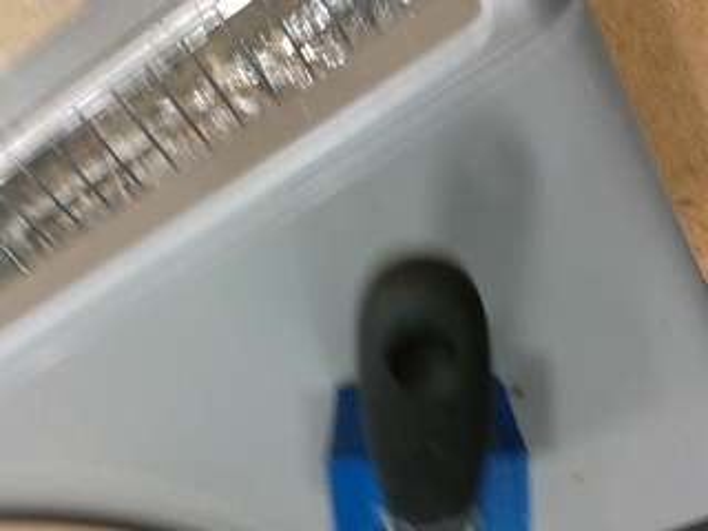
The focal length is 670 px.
<question>How far is pixel (523, 56) from me, looking through this camera?
[1] 82 mm
[2] 153 mm</question>
<answer>[2] 153 mm</answer>
<question>Compute the depth of pixel (543, 359) in camera coordinates.
[1] 402 mm
[2] 817 mm
[3] 1660 mm
[4] 198 mm</question>
<answer>[4] 198 mm</answer>
<question>depth of pixel (47, 155)
[1] 619 mm
[2] 336 mm</question>
<answer>[2] 336 mm</answer>
<question>Order pixel (202, 419) and pixel (359, 122) by distance to the camera: which is closest?
[1] pixel (202, 419)
[2] pixel (359, 122)</question>
<answer>[2] pixel (359, 122)</answer>
<question>how far away is pixel (461, 54) from the camera in this shot
[1] 154 mm
[2] 297 mm
[3] 79 mm
[4] 574 mm</question>
<answer>[1] 154 mm</answer>
<question>From the camera, how far is pixel (202, 120)?
[1] 337 mm
[2] 630 mm</question>
<answer>[1] 337 mm</answer>
<question>Give the 3D distance separating pixel (523, 56) and pixel (543, 359).
[1] 89 mm
[2] 371 mm
[3] 43 mm
[4] 182 mm</question>
<answer>[1] 89 mm</answer>
